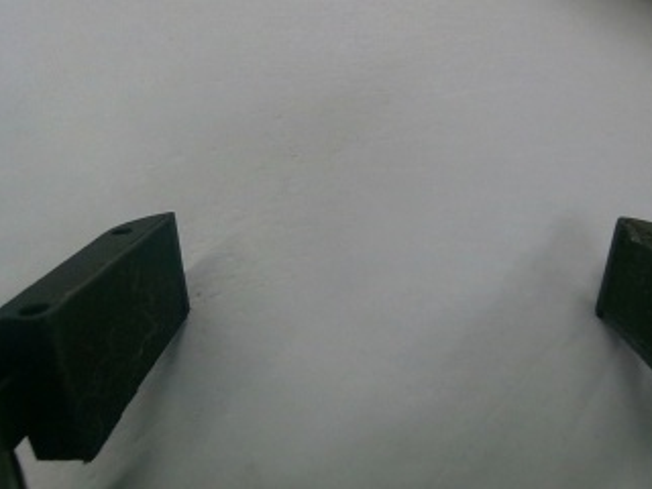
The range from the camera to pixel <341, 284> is 10.2 centimeters.
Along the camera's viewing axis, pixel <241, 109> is 12.4 centimeters out.
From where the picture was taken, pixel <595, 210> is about 10.5 centimeters away.
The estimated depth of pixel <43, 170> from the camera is 12.0 centimeters.
